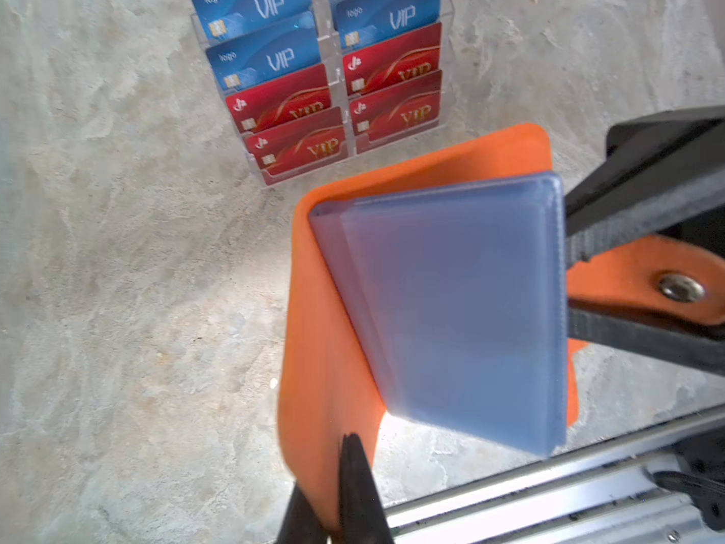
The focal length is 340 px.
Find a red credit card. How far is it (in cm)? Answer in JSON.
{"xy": [403, 57], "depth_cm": 29.0}
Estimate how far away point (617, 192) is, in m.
0.097
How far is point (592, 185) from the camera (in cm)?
10.8
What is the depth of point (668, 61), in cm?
34.3
